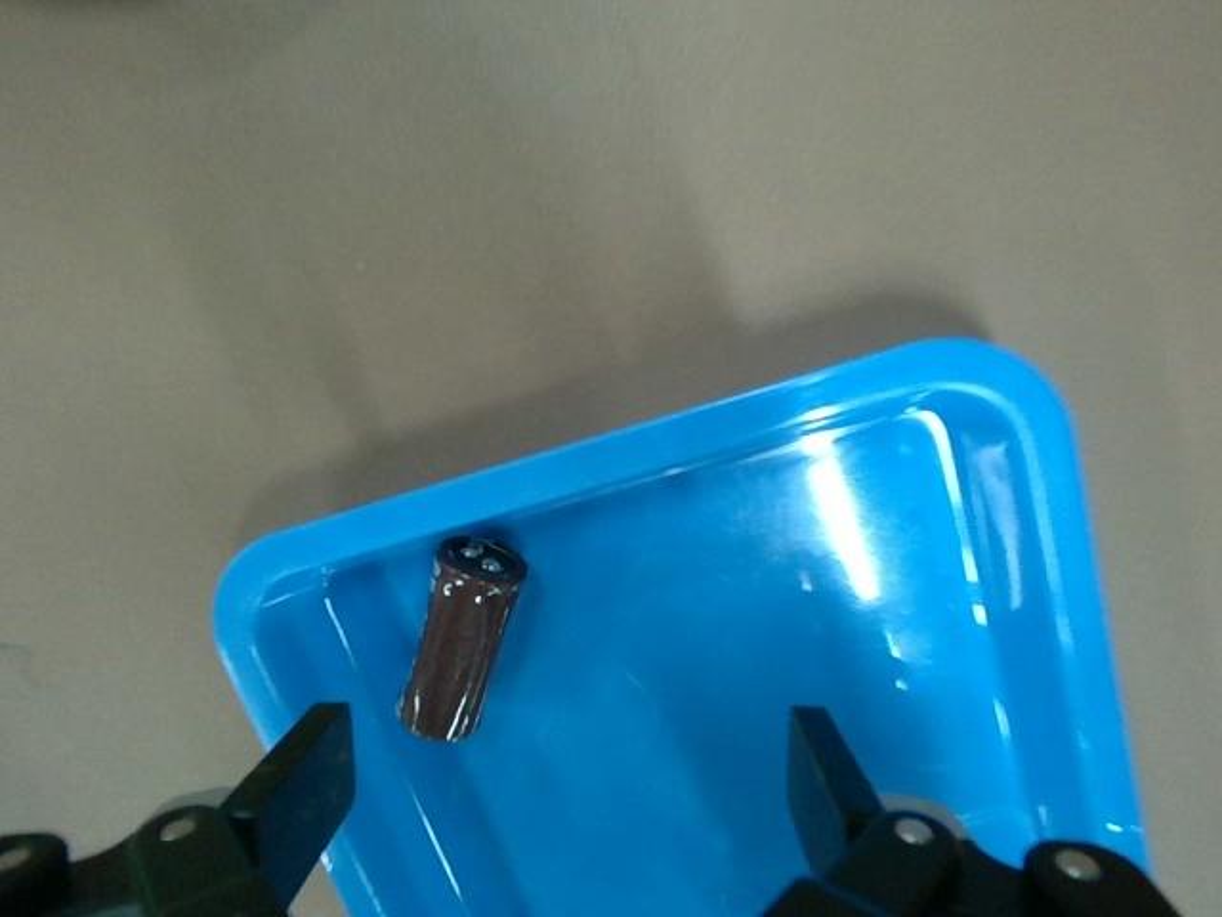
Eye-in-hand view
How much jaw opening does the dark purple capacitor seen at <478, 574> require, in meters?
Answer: 0.023 m.
